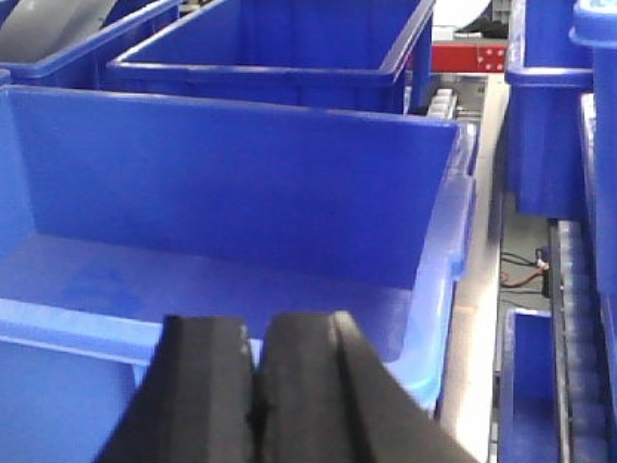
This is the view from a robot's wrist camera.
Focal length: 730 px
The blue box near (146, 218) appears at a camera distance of 28.8 inches.
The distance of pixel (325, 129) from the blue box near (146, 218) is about 8.5 inches.
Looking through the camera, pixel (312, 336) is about 4.3 inches away.
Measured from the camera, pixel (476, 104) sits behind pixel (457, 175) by 23.6 inches.
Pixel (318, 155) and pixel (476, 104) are 21.5 inches apart.
